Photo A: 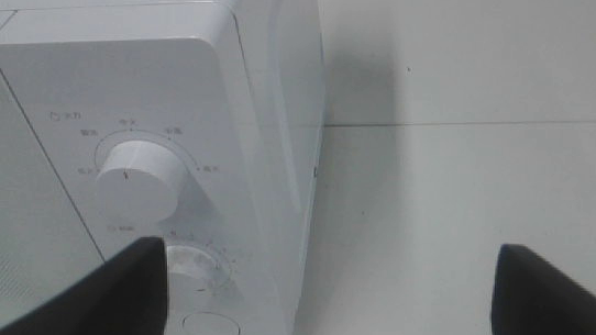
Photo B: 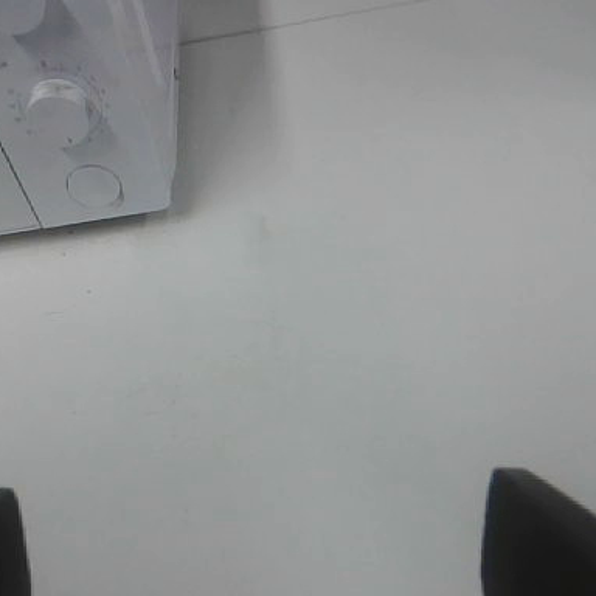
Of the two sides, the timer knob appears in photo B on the left.
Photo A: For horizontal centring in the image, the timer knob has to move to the right.
